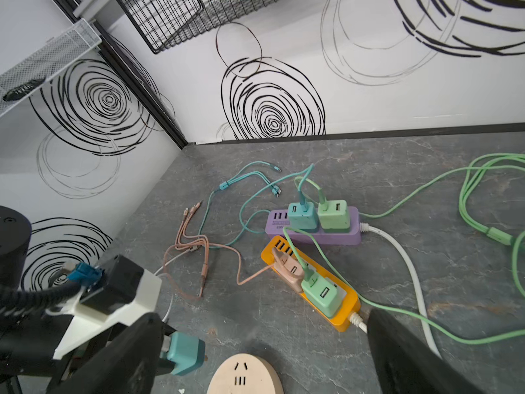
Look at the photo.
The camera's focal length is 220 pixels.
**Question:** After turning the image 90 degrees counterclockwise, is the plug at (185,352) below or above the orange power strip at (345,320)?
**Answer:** below

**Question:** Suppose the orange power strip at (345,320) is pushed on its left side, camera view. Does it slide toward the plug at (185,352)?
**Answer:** no

